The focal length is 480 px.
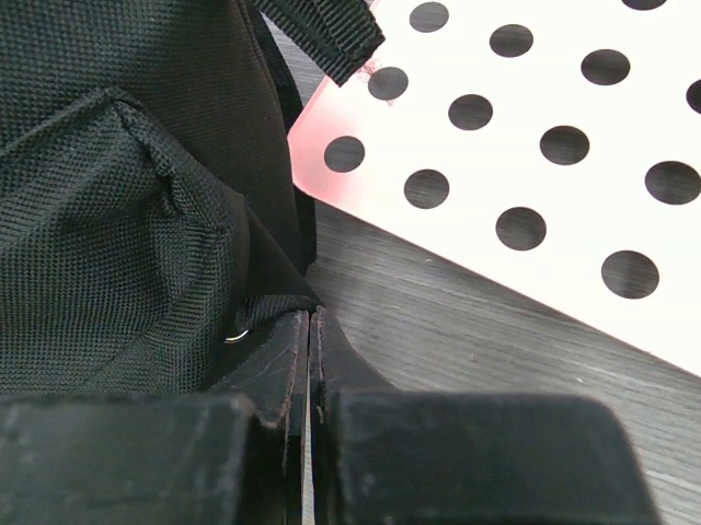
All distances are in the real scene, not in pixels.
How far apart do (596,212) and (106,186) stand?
182mm

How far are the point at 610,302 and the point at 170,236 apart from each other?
0.161 m

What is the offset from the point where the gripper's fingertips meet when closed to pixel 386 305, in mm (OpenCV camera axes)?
(31, 5, 96)

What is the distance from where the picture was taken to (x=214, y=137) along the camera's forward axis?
120 millimetres

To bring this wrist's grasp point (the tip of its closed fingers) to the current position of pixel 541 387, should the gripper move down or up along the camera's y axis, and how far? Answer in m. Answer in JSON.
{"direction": "down", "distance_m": 0.039}

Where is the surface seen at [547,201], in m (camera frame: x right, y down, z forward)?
(0.081, -0.025, 0.201)

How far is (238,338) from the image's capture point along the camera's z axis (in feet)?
0.390

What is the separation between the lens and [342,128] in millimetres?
229

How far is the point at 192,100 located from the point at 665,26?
0.218 meters

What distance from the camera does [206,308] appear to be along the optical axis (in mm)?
107

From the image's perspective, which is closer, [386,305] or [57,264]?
[57,264]

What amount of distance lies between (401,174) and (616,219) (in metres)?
0.088

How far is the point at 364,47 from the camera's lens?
0.349ft

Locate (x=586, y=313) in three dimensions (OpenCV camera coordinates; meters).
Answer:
(0.089, 0.019, 0.184)

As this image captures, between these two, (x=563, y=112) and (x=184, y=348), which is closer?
(x=184, y=348)

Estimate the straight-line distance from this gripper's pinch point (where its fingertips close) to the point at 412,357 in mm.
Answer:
99

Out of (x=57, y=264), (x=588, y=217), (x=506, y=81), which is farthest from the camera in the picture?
(x=506, y=81)

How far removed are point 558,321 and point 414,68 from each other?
139 mm

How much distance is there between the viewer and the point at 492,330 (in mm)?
231

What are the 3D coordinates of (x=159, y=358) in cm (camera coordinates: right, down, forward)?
(-4.5, 2.3, 10.8)

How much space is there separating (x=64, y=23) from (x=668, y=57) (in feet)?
0.770

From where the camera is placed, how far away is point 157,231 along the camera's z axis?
0.332 feet

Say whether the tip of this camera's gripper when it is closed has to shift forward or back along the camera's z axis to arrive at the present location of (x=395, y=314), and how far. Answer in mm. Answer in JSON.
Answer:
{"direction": "forward", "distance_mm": 93}

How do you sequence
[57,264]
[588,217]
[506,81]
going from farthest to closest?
[506,81], [588,217], [57,264]

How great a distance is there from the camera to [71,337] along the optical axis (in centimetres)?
10.0

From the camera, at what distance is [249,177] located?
0.145 meters

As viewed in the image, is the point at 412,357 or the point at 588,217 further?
the point at 412,357
